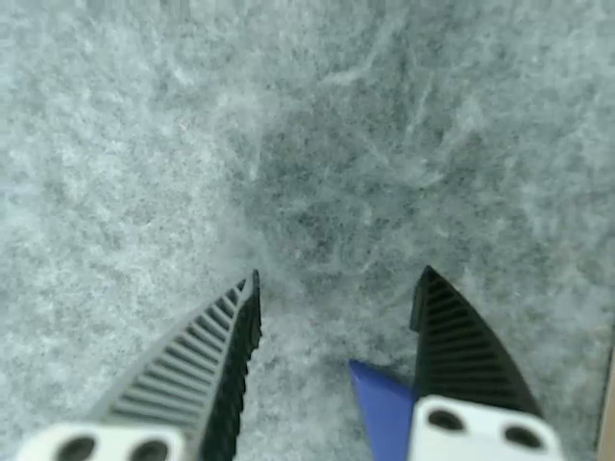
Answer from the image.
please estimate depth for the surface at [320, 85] 11.9 cm
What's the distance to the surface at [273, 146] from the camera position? 12.2 cm
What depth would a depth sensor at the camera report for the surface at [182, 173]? 12.4 cm
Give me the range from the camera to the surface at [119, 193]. 12.5 cm
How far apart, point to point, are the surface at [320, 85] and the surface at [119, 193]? 6.5 cm
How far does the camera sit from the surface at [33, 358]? 13.5 cm
